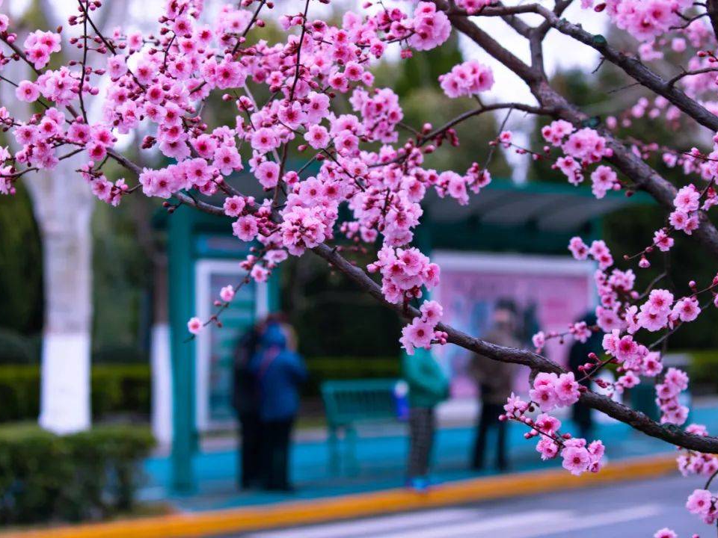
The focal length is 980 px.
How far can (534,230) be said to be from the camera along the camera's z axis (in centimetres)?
1284

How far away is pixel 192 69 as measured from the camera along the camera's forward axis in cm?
292

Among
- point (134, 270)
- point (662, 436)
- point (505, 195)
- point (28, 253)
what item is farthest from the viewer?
point (134, 270)

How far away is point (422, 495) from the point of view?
9733 mm

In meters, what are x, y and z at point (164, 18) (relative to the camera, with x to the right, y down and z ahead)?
(-0.59, -0.76, 2.96)

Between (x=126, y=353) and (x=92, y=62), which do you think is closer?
(x=92, y=62)

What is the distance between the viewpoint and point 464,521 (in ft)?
29.5

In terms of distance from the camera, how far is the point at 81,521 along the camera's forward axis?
823 centimetres

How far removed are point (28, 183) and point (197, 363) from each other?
9.20ft

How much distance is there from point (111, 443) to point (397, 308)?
21.3 feet

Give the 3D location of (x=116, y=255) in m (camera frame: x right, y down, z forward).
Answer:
(-5.88, -0.34, 23.63)

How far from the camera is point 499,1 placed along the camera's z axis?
2.99m

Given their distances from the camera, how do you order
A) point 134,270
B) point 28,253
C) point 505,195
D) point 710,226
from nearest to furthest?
1. point 710,226
2. point 505,195
3. point 28,253
4. point 134,270

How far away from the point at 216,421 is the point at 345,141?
8.76m

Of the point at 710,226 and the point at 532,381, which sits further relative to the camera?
the point at 710,226

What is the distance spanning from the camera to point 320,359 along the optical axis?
69.6ft

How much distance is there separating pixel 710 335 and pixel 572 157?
24667mm

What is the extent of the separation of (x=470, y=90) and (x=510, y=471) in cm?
836

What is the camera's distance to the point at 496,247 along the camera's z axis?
42.9ft

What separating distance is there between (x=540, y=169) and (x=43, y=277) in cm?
1191

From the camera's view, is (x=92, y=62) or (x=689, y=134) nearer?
(x=92, y=62)

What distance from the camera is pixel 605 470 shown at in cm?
1113

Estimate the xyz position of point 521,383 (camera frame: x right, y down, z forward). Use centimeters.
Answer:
(213, 150, 1280)
